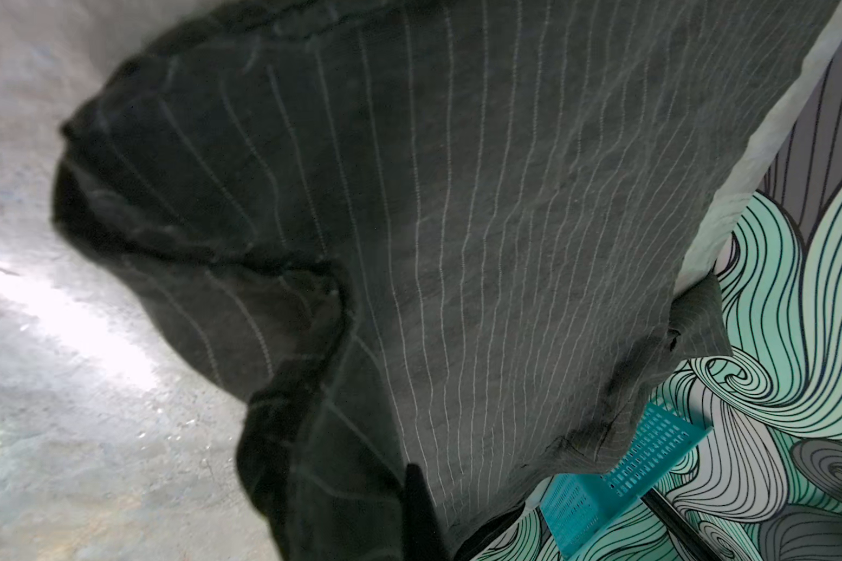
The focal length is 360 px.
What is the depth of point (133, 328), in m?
0.111
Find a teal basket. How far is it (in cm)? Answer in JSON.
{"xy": [587, 500], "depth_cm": 58.2}
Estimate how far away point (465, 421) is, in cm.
26.9
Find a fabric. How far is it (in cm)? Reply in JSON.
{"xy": [392, 186], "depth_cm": 11.3}
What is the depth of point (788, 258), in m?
0.391
